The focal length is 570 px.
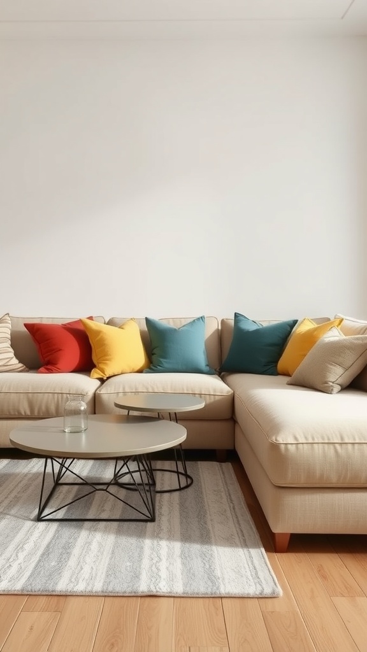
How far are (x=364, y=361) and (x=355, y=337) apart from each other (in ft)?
0.44

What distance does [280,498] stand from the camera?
7.16 ft

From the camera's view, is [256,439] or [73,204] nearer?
[256,439]

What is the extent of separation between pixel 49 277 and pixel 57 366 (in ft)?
3.10

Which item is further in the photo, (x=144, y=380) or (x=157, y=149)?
(x=157, y=149)

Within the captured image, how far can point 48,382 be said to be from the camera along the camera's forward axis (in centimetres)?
346

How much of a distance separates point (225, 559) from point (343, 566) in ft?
1.45

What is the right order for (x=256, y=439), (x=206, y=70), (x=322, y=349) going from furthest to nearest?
1. (x=206, y=70)
2. (x=322, y=349)
3. (x=256, y=439)

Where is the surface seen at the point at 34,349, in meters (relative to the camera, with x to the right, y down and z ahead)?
(-1.11, 0.17, 4.21)

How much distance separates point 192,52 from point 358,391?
9.95ft

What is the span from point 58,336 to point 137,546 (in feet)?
6.74

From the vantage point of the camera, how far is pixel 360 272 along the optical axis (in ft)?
14.9

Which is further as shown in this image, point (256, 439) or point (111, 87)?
point (111, 87)

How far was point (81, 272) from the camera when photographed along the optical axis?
4531 millimetres

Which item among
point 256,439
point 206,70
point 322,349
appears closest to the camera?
point 256,439

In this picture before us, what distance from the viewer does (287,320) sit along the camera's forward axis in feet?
14.2

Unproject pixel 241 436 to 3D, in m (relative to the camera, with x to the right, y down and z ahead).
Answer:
(0.32, 0.61, 3.13)

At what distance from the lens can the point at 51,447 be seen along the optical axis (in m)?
2.26

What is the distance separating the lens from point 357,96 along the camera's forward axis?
453 centimetres

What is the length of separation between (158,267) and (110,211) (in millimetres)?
591

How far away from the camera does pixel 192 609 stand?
71.2 inches

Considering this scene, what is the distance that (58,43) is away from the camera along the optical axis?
14.8ft

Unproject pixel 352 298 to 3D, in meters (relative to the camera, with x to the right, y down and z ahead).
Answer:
(1.35, -0.22, 4.54)
